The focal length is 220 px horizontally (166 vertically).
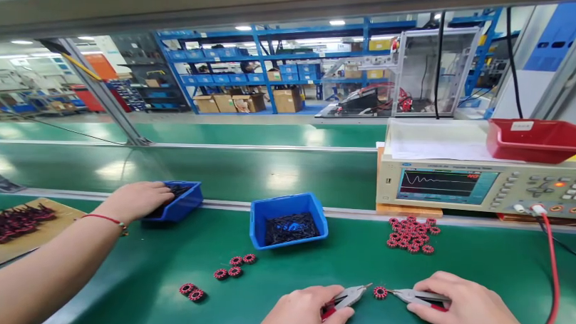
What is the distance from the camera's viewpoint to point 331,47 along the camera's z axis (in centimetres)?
627.8

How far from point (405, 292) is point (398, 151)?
0.304 metres

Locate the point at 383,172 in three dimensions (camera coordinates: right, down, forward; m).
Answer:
(0.171, 0.023, 0.380)

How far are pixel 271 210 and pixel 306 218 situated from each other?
72 millimetres

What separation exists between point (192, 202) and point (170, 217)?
2.91 inches

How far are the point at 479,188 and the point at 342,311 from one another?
1.120 ft

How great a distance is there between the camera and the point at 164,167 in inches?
48.83

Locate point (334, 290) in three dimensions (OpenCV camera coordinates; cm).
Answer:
(5.1, 20.0, 23.1)

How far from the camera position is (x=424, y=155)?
36.5cm

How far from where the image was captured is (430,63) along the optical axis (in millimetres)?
1430

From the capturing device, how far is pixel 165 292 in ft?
1.111

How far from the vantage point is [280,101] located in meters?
4.699

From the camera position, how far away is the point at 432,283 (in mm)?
213

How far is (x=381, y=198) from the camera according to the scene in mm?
412

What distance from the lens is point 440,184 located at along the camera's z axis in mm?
355

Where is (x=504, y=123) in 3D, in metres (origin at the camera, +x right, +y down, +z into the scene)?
(0.403, -0.102, 0.365)

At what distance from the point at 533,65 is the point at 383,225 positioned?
935mm
